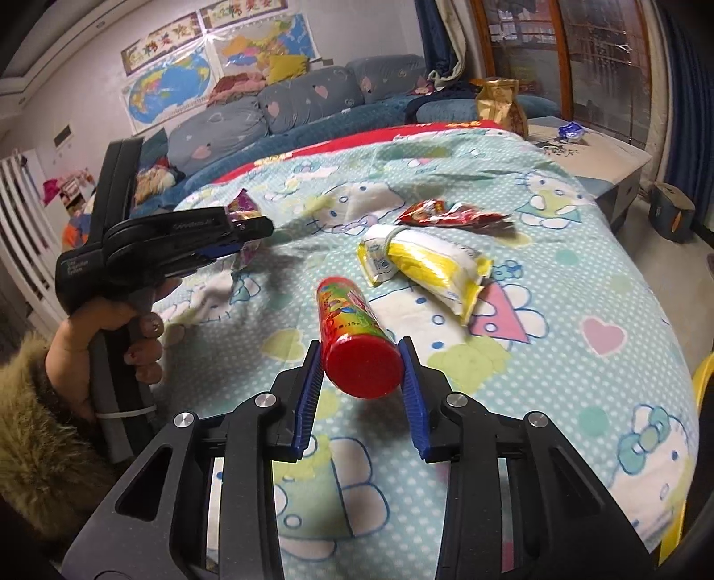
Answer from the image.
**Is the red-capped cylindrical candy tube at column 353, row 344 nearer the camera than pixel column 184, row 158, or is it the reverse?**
The red-capped cylindrical candy tube at column 353, row 344.

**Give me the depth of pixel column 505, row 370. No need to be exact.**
Approximately 129 millimeters.

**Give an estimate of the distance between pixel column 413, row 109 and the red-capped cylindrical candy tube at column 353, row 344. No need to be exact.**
Approximately 2182 millimeters.

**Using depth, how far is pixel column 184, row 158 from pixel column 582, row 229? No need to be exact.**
Approximately 2543 millimeters.

